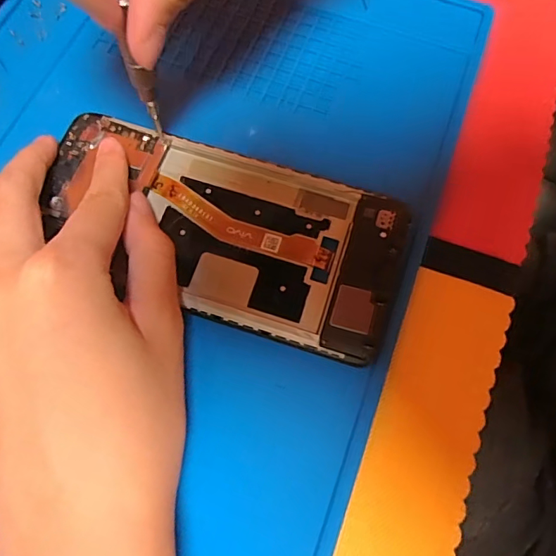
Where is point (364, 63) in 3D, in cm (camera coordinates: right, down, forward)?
(4.2, -10.4, 22.8)

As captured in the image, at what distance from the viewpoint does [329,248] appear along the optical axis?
0.631 feet

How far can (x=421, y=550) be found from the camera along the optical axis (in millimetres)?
163

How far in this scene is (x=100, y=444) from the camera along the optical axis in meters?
0.131

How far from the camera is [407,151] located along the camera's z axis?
8.39 inches

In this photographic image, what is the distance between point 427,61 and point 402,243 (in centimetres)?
10.3

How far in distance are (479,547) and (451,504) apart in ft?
0.659

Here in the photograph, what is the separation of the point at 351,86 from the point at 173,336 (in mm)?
147

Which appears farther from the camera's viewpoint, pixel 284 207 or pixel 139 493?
pixel 284 207

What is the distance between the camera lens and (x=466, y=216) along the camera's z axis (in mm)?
203

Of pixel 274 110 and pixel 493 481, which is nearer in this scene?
pixel 274 110

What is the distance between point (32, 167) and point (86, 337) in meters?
0.078

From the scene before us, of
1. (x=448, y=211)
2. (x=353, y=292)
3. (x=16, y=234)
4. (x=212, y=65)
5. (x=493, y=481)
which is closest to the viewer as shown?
(x=16, y=234)

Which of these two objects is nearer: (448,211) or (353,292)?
(353,292)

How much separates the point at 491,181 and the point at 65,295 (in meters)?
0.179

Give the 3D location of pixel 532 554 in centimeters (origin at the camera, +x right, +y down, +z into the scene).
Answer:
(17.1, 18.6, 32.5)

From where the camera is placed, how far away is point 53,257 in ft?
0.437

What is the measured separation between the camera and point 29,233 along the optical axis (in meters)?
0.154

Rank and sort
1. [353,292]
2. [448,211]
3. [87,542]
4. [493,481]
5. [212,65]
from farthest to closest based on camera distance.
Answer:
1. [493,481]
2. [212,65]
3. [448,211]
4. [353,292]
5. [87,542]

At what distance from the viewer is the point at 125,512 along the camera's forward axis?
12.8cm

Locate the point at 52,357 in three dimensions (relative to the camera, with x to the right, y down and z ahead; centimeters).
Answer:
(-6.2, 2.2, 13.2)

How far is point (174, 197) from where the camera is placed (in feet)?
0.642

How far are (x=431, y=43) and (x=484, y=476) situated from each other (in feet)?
0.873
